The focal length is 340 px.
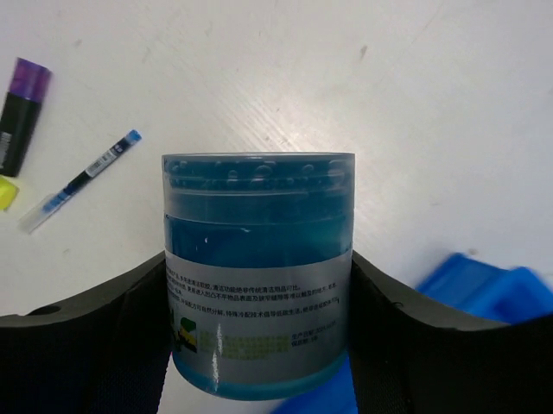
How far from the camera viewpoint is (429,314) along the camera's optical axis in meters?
0.074

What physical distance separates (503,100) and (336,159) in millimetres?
278

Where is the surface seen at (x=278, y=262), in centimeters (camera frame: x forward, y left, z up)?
(8.9, 0.0, -1.3)

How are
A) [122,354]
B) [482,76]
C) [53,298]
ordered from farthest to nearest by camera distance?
[53,298] > [482,76] > [122,354]

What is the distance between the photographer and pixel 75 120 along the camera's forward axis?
307 mm

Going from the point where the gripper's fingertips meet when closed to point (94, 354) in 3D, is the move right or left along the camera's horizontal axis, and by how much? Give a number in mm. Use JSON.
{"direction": "left", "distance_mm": 32}

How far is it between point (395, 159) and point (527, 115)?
0.399 ft

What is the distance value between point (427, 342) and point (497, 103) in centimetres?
31.2

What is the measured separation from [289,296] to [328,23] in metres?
0.282

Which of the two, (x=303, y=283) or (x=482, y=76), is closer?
(x=303, y=283)

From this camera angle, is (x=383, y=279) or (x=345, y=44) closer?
(x=383, y=279)

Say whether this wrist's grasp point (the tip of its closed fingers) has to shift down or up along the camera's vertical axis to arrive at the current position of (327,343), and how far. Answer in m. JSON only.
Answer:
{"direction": "down", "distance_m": 0.023}

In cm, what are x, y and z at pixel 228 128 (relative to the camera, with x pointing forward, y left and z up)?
(30.3, 4.3, 7.5)

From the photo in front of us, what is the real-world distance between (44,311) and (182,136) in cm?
25.0

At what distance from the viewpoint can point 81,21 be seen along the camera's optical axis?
11.89 inches

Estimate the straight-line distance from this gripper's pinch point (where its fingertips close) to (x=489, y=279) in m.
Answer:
0.186

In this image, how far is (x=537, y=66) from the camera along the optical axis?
0.291 metres

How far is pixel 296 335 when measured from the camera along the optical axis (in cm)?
9.4

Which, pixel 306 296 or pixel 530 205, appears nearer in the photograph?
pixel 306 296

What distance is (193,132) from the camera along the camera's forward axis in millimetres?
305

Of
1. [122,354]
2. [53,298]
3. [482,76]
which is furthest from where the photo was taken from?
[53,298]

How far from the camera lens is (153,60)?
0.991 feet

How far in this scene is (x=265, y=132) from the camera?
30.3cm

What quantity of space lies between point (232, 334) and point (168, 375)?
273 mm

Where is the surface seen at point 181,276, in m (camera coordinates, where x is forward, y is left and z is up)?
(0.097, 0.027, -0.018)

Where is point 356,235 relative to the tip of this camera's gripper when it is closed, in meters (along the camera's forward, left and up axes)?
(0.155, -0.078, -0.004)

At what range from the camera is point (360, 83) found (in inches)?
11.72
